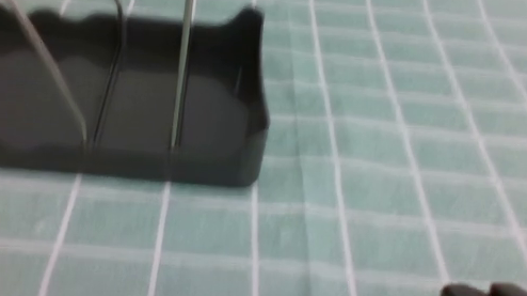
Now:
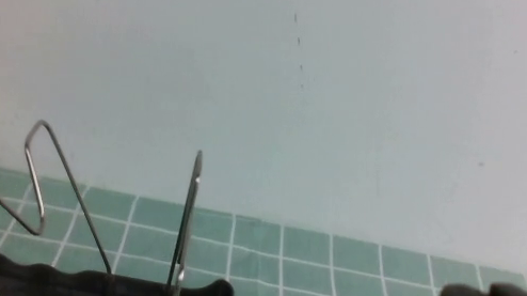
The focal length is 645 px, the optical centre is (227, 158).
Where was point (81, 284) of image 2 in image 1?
[91, 32]
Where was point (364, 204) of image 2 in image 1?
out of view
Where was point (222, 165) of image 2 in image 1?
out of view
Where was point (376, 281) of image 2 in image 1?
[421, 16]
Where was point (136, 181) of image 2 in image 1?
out of view
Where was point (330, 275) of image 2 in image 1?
[369, 14]
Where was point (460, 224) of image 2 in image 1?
out of view
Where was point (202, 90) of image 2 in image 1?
out of view
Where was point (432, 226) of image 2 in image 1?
out of view
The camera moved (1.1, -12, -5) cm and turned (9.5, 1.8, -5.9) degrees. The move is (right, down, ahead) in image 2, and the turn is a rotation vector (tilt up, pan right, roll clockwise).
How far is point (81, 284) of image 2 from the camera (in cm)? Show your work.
Match in image 1: (91, 32)
Lens distortion: small
Without the rotation = (91, 32) rotated by (-9.5, -1.8, 5.9) degrees = (81, 126)
Disparity in y = 126 - 284 = -158 px
Pixels from centre = 126 - 158 = -32 px
Depth = (focal length * move down - pixels from centre * move ahead) / disparity = (645 * (-12) - (-32) * (-5)) / (-158) = (-7740 - 160) / (-158) = -7900 / (-158) = 50.0 cm
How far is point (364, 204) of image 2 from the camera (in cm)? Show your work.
Match in image 1: out of view, so can't triangulate
Depth ≈ 60.6 cm
